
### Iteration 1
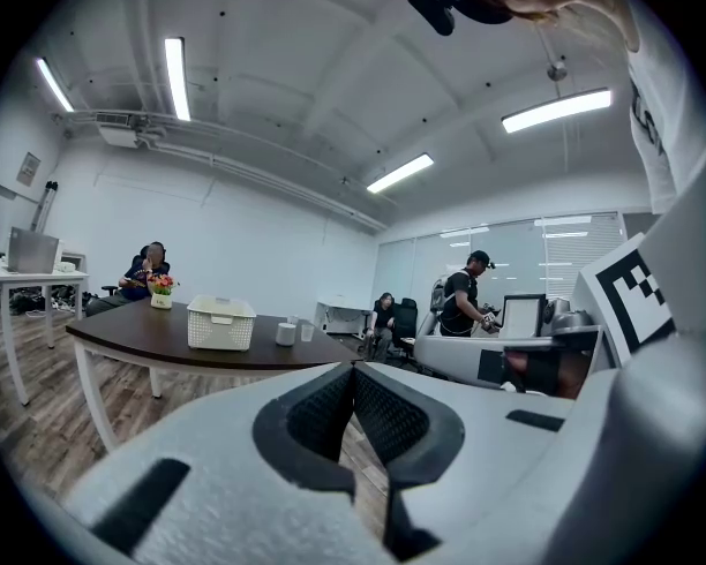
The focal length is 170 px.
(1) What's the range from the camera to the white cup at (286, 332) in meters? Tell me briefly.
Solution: 0.74 meters or so.

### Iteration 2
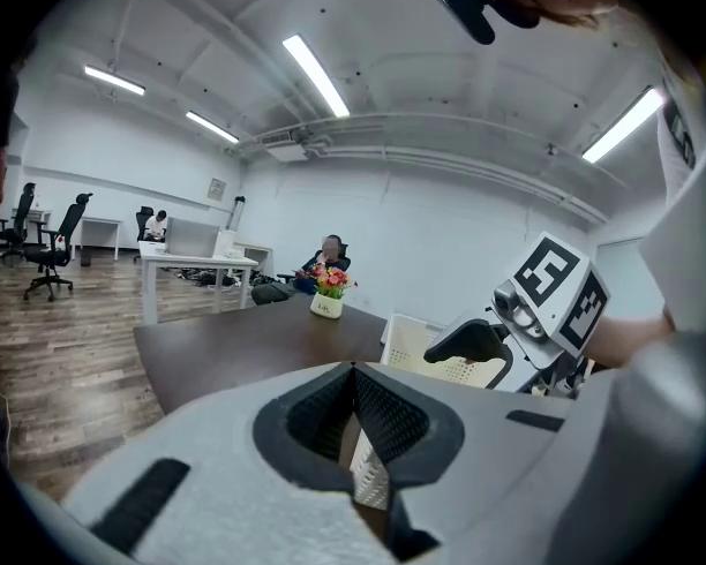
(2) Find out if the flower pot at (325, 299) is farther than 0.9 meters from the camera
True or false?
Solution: False.
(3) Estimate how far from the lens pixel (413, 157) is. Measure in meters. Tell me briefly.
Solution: About 2.16 meters from the camera.
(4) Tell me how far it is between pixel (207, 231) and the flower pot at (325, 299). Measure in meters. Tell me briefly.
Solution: About 1.04 meters, straight-line.

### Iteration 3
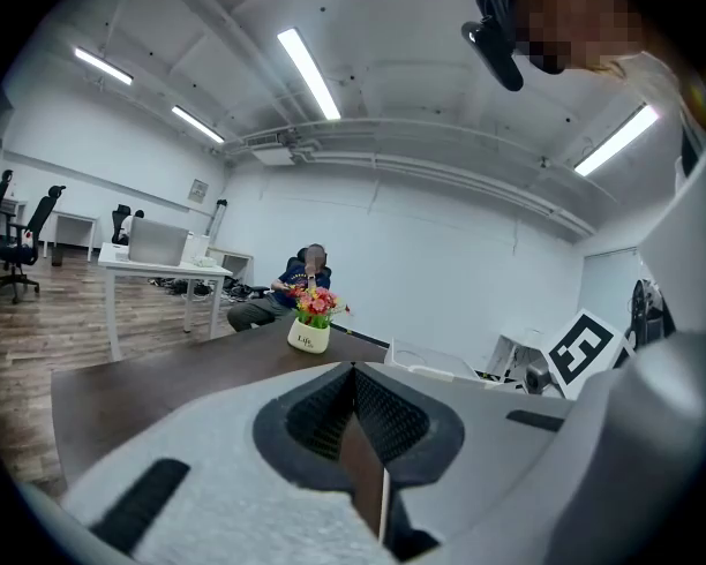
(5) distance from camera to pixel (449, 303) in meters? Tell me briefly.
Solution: It's roughly 2.41 meters from the lens.
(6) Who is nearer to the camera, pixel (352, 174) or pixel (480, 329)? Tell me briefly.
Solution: That's pixel (480, 329).
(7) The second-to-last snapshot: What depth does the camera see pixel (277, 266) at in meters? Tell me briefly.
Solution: It's 3.66 meters away.
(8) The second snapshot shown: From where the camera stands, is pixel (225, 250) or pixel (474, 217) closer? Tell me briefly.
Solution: pixel (225, 250)
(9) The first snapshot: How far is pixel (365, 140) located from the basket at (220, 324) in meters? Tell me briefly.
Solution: 3.41 meters or so.
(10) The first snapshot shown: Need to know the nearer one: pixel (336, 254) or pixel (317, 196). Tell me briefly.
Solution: It's pixel (317, 196).
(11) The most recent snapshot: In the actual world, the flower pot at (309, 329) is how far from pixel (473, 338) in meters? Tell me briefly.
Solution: ~2.76 meters
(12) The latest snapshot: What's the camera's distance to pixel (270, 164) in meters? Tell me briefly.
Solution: That's 3.12 meters.
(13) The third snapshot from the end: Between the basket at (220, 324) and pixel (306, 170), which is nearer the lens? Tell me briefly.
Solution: the basket at (220, 324)
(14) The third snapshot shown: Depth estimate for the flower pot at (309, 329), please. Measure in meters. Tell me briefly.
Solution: 0.48 meters.
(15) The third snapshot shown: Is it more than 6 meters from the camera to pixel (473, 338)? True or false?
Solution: False.
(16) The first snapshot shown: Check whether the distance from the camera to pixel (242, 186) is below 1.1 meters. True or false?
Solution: False.
